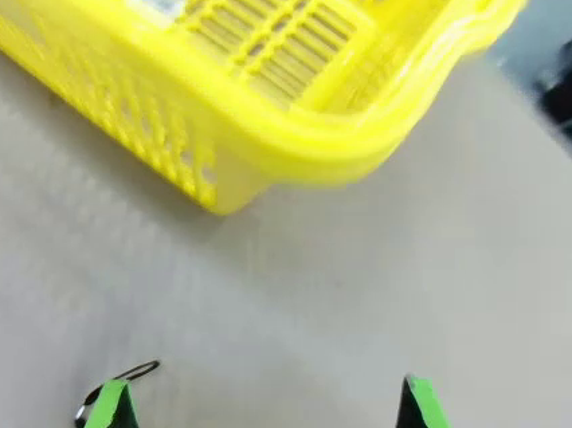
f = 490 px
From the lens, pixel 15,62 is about 287 millimeters away.
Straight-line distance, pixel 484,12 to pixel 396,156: 207 millimeters.
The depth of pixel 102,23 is 99 millimeters.
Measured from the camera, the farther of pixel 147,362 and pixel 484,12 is pixel 147,362.
